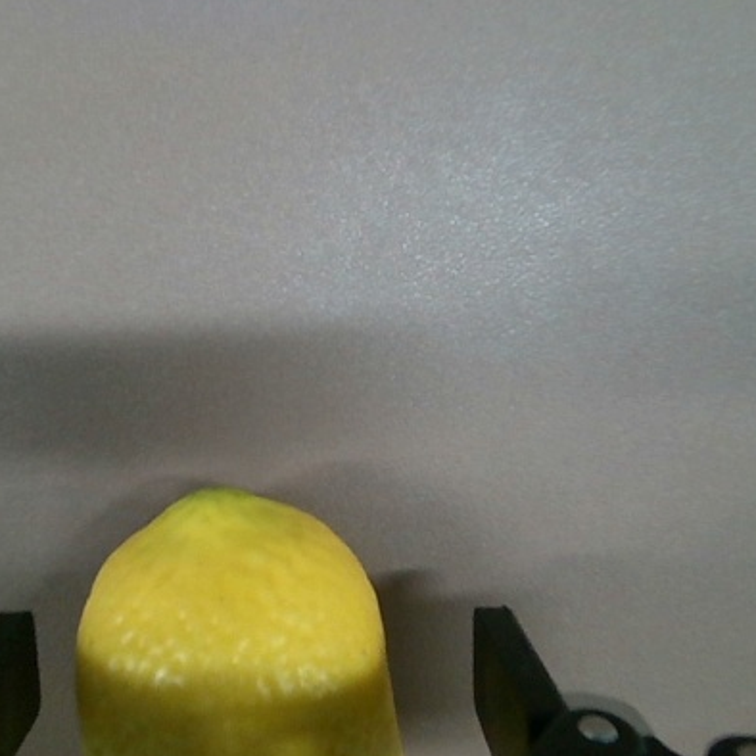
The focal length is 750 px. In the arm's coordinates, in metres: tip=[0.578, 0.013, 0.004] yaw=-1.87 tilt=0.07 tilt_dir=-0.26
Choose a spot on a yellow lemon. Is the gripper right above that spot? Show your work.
Yellow lemon: at (238, 655)
Going straight down, the gripper lands at: (257, 620)
Error right in the picture ≈ -0.001 m
Error up in the picture ≈ 0.010 m, after correcting for the viewing angle (in raw pixels, the point is below the landing spot)
Picture right, in the arm's axes = (cos(yaw), sin(yaw)) = (cos(-1.87), sin(-1.87)) = (-0.295, -0.956)
Picture up, in the arm's axes = (-sin(yaw), cos(yaw)) = (0.956, -0.295)
Move = error right · picture right + error up · picture up = -0.001 · (-0.295, -0.956) + 0.010 · (0.956, -0.295) = (0.010, -0.002) m
Target = tip + move = (0.578, 0.013) + (0.010, -0.002) = (0.588, 0.011) m
Length of the move = √(0.010² + (-0.002)²) = 0.010 m
Lined up (within 0.02 m)? 0.010 < 0.02, so yes
